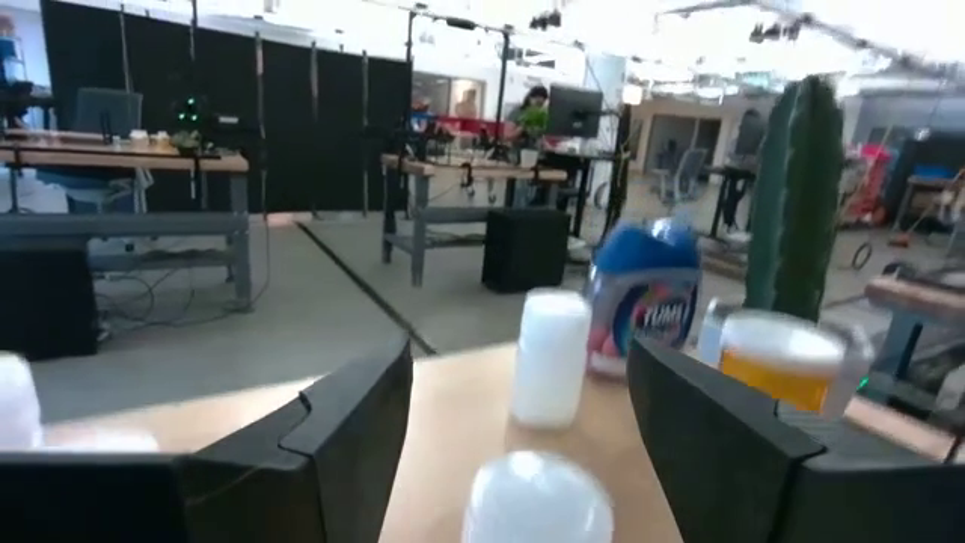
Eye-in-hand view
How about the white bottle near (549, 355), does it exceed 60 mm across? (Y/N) N
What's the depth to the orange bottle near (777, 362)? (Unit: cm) 19 cm
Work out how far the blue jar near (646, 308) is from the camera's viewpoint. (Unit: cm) 27 cm
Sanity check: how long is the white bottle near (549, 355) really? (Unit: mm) 68 mm
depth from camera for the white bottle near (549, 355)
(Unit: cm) 23 cm
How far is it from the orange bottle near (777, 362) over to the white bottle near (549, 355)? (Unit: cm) 9 cm
